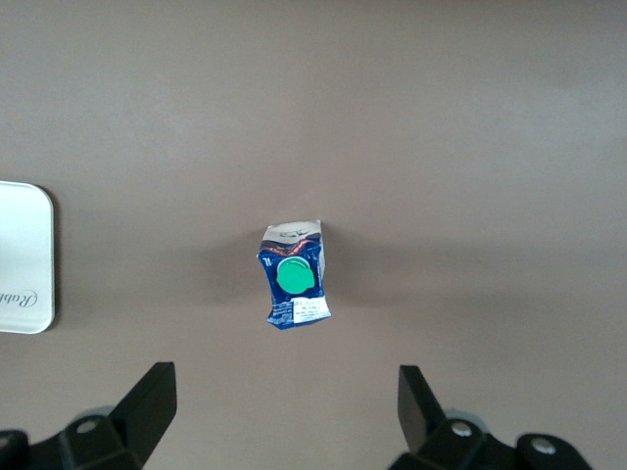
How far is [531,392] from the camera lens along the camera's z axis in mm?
589

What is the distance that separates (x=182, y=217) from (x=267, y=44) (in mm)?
262

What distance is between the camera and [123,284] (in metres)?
0.552

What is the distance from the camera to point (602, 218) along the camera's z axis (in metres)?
0.543

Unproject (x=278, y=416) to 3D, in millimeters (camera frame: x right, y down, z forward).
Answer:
(-58, 283, 592)

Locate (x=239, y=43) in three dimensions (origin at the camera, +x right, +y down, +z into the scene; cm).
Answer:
(-10.1, -25.4, 49.6)

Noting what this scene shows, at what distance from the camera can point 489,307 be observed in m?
0.564

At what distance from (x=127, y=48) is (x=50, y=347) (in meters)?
0.449

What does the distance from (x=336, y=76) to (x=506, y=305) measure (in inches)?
16.20

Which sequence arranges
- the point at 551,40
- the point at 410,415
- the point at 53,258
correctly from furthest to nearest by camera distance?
the point at 53,258 → the point at 551,40 → the point at 410,415

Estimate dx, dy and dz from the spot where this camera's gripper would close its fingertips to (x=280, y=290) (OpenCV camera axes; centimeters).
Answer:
(-2.3, -0.9, 19.5)

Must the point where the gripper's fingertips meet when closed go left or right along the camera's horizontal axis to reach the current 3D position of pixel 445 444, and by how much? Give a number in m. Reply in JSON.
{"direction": "right", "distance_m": 0.045}

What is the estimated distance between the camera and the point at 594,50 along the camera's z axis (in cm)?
50.3

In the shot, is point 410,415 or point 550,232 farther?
point 550,232

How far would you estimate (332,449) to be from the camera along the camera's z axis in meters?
0.604

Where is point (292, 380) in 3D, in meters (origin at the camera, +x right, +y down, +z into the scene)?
(-0.036, 0.221, 0.581)

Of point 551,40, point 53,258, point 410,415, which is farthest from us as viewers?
point 53,258

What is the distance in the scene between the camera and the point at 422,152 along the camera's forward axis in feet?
1.718

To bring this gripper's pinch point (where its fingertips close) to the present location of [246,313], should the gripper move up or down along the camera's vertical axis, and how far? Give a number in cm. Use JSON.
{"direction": "down", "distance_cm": 5.5}

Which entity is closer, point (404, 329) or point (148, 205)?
point (148, 205)

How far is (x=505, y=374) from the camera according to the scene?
584 millimetres

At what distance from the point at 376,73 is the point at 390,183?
0.484 feet

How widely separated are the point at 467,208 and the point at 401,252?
11.3 centimetres

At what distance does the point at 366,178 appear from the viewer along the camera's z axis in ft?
1.736

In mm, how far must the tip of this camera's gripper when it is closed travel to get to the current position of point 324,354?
429

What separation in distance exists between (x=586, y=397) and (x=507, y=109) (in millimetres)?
464
